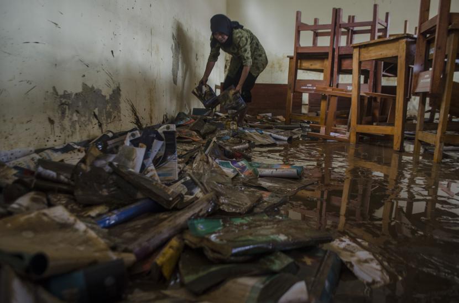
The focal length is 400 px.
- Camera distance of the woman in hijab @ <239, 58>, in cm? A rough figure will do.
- 436 centimetres
